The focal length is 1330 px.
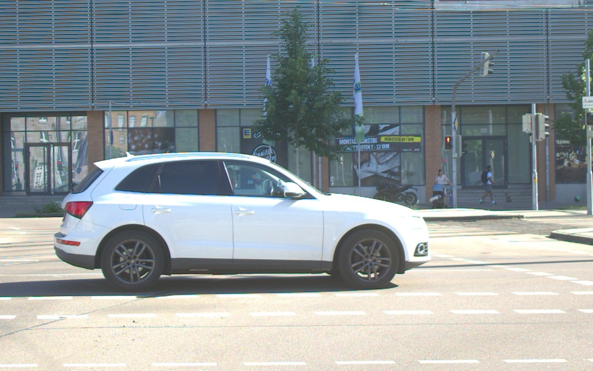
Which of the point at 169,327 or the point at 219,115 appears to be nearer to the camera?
the point at 169,327

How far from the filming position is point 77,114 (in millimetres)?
65407

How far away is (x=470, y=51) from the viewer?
62.4 metres

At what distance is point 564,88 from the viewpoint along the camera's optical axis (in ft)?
204

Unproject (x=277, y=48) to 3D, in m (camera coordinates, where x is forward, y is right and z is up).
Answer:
(62.55, -0.92, 6.40)

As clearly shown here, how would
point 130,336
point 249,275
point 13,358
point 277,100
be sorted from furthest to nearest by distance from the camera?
point 277,100
point 249,275
point 130,336
point 13,358

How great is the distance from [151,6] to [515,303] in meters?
49.9

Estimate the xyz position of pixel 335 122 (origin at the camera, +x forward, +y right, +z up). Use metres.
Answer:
(53.90, 1.59, 2.54)

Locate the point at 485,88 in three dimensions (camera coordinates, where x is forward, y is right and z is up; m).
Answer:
(62.34, 8.86, 4.49)

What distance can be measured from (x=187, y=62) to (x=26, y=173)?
10053 mm

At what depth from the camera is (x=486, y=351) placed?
439 inches

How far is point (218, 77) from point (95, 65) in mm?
5870

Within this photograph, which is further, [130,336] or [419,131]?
[419,131]

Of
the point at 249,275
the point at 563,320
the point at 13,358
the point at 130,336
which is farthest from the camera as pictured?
the point at 249,275

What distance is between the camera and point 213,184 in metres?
16.7

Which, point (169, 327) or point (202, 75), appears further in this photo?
point (202, 75)

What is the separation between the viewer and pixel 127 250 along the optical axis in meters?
15.4

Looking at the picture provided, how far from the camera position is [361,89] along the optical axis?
205 feet

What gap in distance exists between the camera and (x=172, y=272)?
1551cm

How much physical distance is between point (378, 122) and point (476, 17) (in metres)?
6.70

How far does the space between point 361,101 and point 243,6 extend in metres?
7.13

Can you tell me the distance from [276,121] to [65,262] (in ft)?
129

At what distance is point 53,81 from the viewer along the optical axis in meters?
62.7
